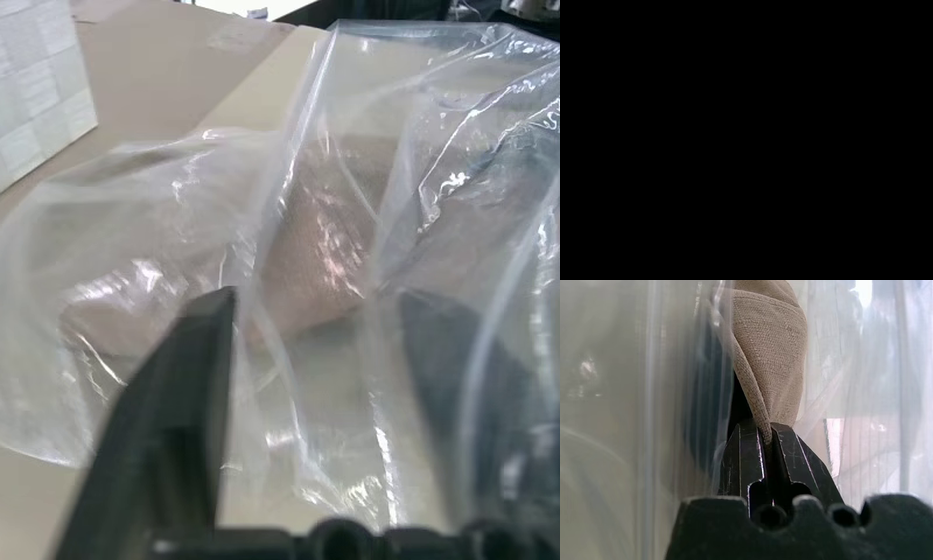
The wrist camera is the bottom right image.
lens-to-cap at pixel (773, 344) distance - 11 cm
lens-to-spot at pixel (803, 453) distance - 7 cm
the spot at pixel (791, 360) distance to camera - 12 cm
the spot at pixel (768, 447) to the cap at pixel (773, 344) dist - 5 cm
the spot at pixel (770, 353) to the spot at pixel (730, 547) depth separation - 6 cm
distance from camera to the spot at pixel (757, 332) - 10 cm
the spot at pixel (733, 439) camera depth - 8 cm
